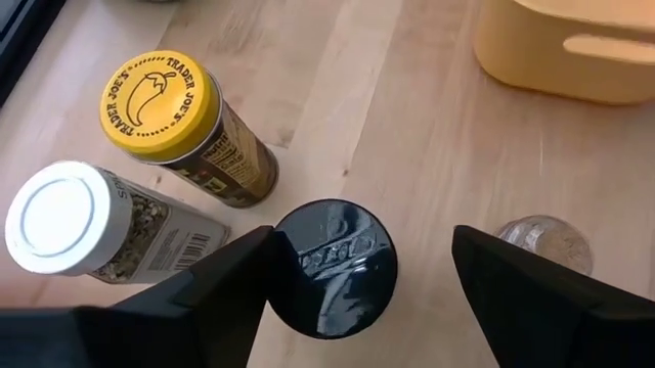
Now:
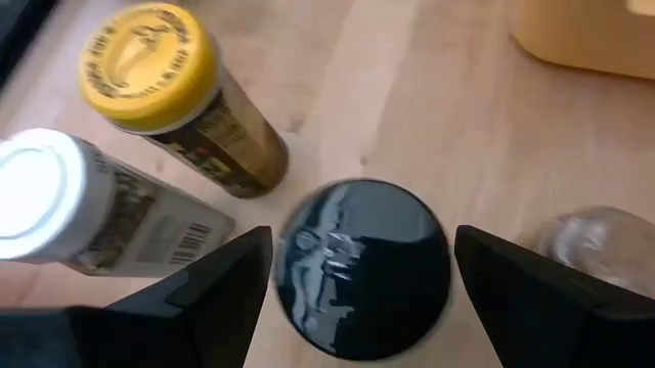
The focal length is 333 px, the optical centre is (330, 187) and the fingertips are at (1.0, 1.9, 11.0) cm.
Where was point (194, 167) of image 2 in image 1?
[197, 185]
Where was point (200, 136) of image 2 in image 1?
[203, 162]
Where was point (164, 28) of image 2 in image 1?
[171, 73]
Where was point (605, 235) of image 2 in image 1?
[539, 239]
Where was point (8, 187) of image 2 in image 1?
[44, 213]
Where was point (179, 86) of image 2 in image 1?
[187, 124]
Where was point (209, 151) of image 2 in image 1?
[210, 173]
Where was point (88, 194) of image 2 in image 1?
[114, 218]
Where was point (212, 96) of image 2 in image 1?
[213, 129]
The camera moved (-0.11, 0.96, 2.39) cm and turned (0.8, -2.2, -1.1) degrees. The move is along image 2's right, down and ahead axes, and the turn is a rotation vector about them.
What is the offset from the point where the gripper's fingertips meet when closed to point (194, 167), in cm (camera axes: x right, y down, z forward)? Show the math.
Match in image 1: (197, 185)
Lens distortion: small
With the camera's turn undone = (197, 185) rotated by (-0.8, 2.2, 1.1) degrees = (212, 187)
Shift in y = 187 - 167 = 20 px
Pixels from centre = 187 - 187 = 0 px
Depth = (focal length · move down - pixels from centre · move ahead) / shift = (333 · 0.96 - 0 · 2.39) / 20 = (319.68 - 0) / 20 = 319.68 / 20 = 16.0 cm
Right of the camera = (x - centre x) · depth / focal length = (194 - 330) · 16.0 / 333 = -6.5 cm
Down from the camera = (y - centre y) · depth / focal length = (167 - 187) · 16.0 / 333 = -1.0 cm
Offset = (right, down, depth) - fingertips = (-6.5, -1.0, 16.0) - (1.0, 1.9, 11.0) = (-7.5, -2.9, 5.0) cm
Between the fingers? no
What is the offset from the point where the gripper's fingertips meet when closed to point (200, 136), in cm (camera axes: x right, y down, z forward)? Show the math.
Match in image 1: (203, 162)
Lens distortion: small
With the camera's turn undone = (203, 162) rotated by (-0.8, 2.2, 1.1) degrees = (218, 165)
Shift in y = 165 - 136 = 29 px
Pixels from centre = 165 - 187 = -22 px
Depth = (focal length · move down - pixels from centre · move ahead) / shift = (333 · 0.96 - (-22) · 2.39) / 29 = (319.68 - (-52.58)) / 29 = 372.26 / 29 = 12.8 cm
Right of the camera = (x - centre x) · depth / focal length = (200 - 330) · 12.8 / 333 = -5.0 cm
Down from the camera = (y - centre y) · depth / focal length = (136 - 187) · 12.8 / 333 = -2.0 cm
Offset = (right, down, depth) - fingertips = (-5.0, -2.0, 12.8) - (1.0, 1.9, 11.0) = (-6.0, -3.9, 1.8) cm
Between the fingers? no
